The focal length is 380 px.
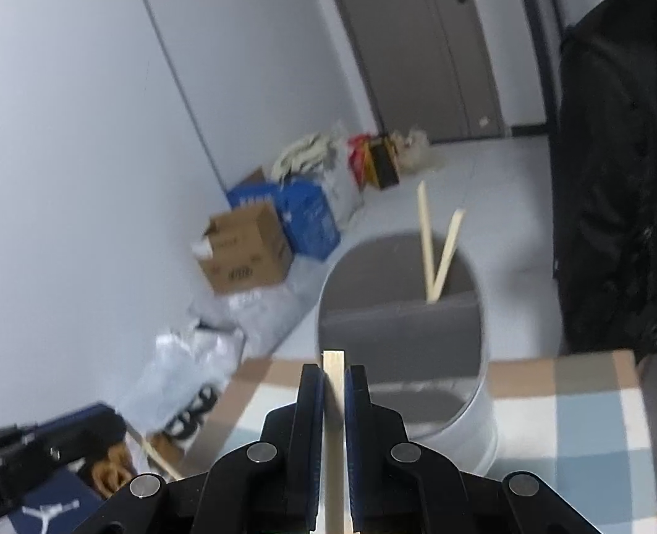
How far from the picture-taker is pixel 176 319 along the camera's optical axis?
1139 millimetres

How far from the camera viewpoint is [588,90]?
10.77 inches

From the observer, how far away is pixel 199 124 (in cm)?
123.7

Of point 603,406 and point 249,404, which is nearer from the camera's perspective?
point 603,406

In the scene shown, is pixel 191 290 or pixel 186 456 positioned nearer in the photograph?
pixel 186 456

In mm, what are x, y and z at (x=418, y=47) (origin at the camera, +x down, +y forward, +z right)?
(-1315, 1960, 527)

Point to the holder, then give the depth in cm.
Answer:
(405, 337), 23.7 cm

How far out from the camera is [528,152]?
177.3 cm

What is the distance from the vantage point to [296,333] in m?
1.130

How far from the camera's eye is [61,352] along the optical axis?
796 millimetres

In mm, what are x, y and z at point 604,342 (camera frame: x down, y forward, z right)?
(86, 352, 321)

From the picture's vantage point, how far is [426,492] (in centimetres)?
6.1

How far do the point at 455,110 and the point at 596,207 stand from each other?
81.93 inches

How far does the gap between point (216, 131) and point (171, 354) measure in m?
0.815

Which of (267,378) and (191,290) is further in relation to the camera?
(191,290)

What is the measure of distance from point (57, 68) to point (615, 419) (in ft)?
4.295

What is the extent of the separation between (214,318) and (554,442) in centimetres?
107.3

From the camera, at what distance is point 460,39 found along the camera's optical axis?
181.2cm
